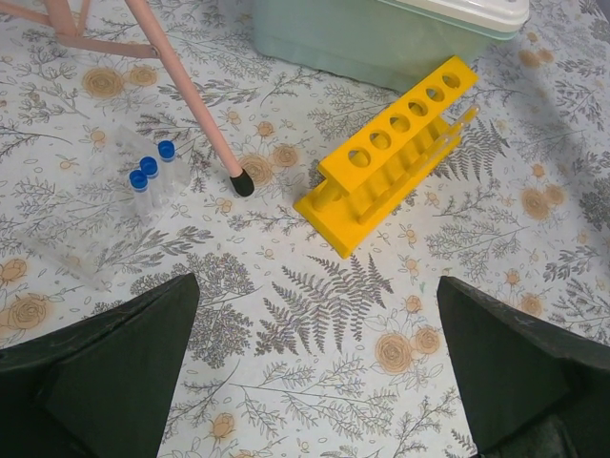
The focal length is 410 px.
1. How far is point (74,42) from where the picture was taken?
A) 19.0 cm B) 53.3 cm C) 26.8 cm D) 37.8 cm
D
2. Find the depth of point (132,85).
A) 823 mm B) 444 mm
B
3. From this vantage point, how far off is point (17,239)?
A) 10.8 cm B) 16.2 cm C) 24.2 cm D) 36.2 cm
D
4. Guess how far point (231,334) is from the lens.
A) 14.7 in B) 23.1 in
A
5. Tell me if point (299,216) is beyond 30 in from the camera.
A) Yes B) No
B
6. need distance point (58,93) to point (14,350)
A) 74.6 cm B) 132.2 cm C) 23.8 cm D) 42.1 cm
D
